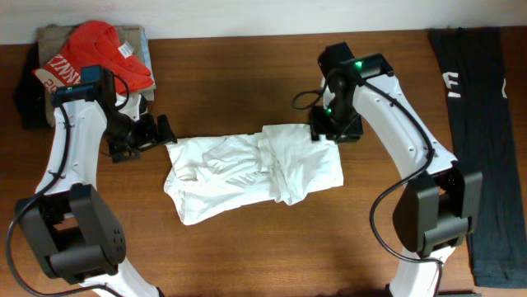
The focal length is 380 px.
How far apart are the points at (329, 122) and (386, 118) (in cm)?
20.6
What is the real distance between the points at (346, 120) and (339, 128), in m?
0.030
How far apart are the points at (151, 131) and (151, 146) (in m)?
0.032
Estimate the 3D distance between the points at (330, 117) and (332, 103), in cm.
2.9
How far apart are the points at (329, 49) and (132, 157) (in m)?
0.481
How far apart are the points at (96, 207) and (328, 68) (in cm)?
45.6
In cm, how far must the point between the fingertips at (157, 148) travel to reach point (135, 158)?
5.3
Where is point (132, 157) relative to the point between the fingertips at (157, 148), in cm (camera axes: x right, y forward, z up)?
-5.0, -2.3, -1.8
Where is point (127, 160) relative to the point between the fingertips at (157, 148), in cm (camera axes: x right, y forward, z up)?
-5.4, -4.4, -2.5
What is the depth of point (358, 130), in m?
0.758
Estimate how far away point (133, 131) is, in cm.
73.4
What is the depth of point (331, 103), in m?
0.722
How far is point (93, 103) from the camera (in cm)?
57.8
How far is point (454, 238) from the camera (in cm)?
52.4
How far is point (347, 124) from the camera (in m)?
0.726
